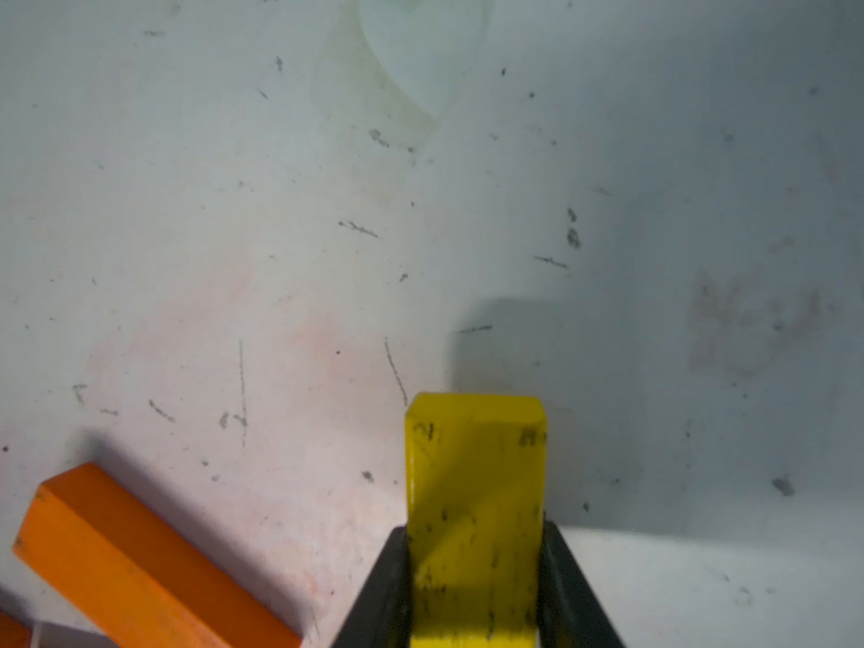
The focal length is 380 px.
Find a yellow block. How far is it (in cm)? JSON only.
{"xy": [476, 437], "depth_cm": 7.6}
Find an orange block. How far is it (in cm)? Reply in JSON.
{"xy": [96, 544], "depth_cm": 11.2}
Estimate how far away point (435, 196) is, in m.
0.096
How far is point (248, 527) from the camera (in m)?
0.119
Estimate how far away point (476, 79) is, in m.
0.092
